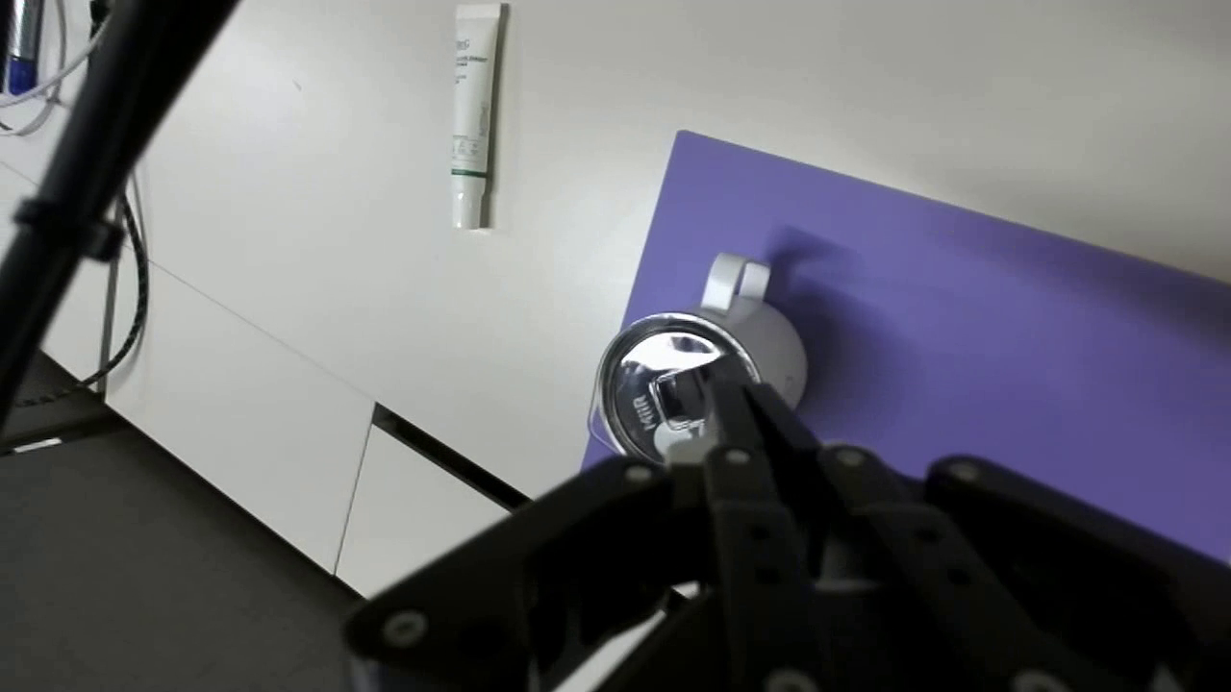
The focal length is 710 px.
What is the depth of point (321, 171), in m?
0.551
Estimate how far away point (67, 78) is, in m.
0.661
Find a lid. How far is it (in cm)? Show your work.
Location: (673, 352)
Edge pixels: (618, 446), (712, 323)
Apparent span = sqrt((712 - 618)^2 + (446 - 323)^2) = 155 px
Actual span ≈ 8.0 cm
Distance = focal length * actual span / apparent span = 710 * 8.0 / 155 = 36.6 cm
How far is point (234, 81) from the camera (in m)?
0.575
